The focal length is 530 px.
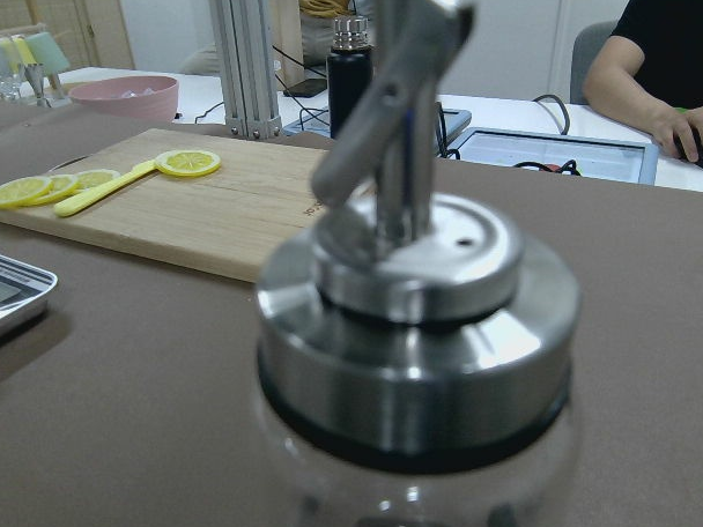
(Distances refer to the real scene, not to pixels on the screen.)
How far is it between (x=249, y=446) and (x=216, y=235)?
20.1 centimetres

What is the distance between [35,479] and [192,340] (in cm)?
11.1

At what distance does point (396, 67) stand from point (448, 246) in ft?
0.28

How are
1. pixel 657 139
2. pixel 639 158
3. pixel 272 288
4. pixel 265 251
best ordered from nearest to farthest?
pixel 272 288
pixel 265 251
pixel 639 158
pixel 657 139

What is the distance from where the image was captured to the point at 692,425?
263 millimetres

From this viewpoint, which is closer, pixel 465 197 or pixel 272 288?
pixel 272 288

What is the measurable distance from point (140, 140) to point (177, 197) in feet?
0.65

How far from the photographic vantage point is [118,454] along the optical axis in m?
0.26

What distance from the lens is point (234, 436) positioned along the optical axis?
0.879 feet

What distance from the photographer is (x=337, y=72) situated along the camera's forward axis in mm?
740

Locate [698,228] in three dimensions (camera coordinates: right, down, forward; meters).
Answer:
(0.285, -0.029, 0.437)

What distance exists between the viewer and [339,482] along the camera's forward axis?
240 mm

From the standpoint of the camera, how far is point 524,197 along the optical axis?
501 mm

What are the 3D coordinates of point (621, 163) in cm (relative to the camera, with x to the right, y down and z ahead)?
(38.5, -14.3, 76.1)

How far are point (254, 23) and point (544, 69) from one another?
6.463 ft

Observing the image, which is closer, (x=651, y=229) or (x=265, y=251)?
(x=265, y=251)

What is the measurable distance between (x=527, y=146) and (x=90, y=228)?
2.142 feet

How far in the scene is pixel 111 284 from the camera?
1.291 feet

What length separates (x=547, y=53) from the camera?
221.4 cm

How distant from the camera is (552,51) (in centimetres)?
220.3

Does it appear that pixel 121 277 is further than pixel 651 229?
No

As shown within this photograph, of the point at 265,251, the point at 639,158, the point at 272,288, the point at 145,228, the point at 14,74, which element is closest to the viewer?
the point at 272,288

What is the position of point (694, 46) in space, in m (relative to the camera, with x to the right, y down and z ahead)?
(0.716, -0.453, 1.108)
